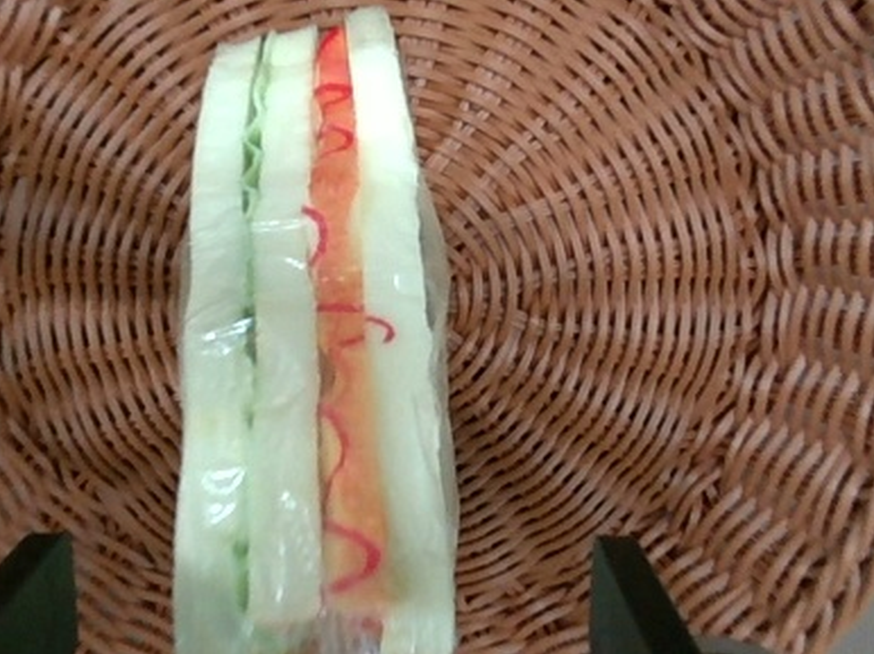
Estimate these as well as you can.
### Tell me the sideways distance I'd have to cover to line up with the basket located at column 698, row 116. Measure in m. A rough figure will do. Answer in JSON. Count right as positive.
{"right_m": 0.09}

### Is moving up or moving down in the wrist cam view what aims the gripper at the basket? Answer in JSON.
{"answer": "up"}

